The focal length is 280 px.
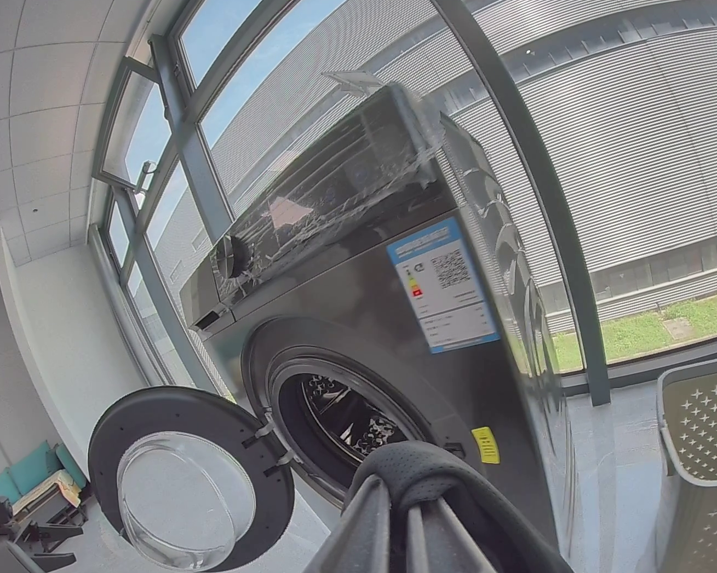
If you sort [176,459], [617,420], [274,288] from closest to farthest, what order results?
[274,288] → [176,459] → [617,420]

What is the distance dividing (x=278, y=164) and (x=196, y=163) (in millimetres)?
636

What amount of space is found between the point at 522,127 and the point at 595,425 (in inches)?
36.08

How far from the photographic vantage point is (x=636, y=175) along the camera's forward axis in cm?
60.1

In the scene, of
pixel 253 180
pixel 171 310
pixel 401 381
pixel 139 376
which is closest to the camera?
pixel 401 381

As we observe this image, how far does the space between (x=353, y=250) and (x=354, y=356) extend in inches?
5.17

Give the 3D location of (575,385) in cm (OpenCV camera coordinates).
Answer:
(77.2, 33.7, 79.2)

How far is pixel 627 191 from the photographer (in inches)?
24.80

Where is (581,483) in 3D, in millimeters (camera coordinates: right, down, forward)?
(569, 497, 482)

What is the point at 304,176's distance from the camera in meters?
0.284

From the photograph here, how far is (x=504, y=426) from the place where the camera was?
0.236 meters

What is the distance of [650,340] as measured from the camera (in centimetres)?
66.8

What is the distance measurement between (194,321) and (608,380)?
115.2 centimetres

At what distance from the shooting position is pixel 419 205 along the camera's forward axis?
0.227 m

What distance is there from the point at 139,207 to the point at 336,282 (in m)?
2.992

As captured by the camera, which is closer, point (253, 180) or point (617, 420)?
point (617, 420)

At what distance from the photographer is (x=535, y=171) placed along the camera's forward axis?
666 millimetres

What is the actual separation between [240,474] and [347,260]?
1.640ft

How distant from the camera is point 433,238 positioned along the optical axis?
0.228 meters

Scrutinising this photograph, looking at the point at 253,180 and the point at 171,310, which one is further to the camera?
the point at 171,310

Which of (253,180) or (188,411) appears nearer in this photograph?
(188,411)

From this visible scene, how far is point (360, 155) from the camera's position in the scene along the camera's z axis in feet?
0.782

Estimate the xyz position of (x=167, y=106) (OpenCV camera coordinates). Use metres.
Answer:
(-1.244, -1.184, 1.524)
